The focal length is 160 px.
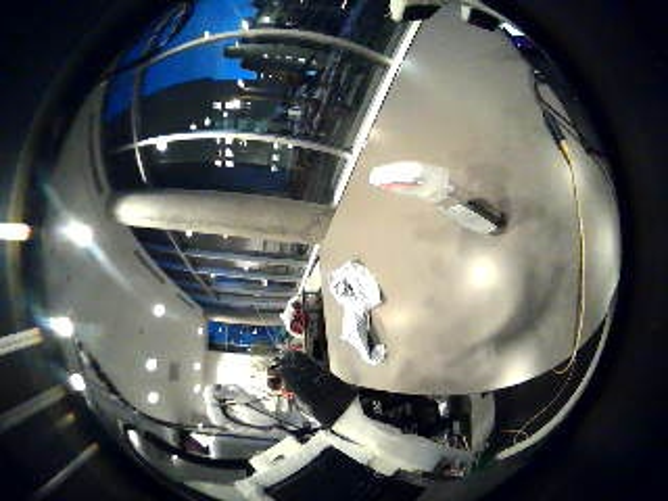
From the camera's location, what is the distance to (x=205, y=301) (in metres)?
4.73

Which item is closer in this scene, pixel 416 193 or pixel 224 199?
pixel 416 193

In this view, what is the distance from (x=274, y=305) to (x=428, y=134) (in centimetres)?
607.2

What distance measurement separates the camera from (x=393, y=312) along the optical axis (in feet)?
1.41

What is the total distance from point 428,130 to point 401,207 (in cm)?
24.6

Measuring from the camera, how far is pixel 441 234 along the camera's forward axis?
1.025ft

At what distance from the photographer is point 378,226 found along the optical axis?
1.844ft

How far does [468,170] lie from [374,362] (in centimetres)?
55.7

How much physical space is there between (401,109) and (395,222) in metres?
0.43

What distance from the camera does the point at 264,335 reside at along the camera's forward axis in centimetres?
570.9

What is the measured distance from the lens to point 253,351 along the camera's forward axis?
5.07 meters

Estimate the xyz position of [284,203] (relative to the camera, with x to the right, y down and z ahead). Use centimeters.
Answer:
(-61.9, -55.5, 193.2)

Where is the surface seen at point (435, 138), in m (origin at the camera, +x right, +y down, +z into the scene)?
(0.269, -0.286, 0.317)

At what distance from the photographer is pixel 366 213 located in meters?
0.65

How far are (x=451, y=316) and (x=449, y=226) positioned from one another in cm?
18.9

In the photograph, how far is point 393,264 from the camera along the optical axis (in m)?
0.47

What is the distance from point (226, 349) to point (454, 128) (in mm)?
7917

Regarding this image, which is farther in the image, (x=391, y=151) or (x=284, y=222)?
(x=284, y=222)

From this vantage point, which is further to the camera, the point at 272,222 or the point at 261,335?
the point at 261,335

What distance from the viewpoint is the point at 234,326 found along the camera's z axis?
5.44 metres

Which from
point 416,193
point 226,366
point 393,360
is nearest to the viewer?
point 416,193

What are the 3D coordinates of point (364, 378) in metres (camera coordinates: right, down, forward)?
(0.118, 0.506, 0.486)

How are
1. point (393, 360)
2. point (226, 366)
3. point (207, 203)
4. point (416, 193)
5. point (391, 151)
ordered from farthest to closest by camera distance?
point (226, 366) → point (207, 203) → point (391, 151) → point (393, 360) → point (416, 193)
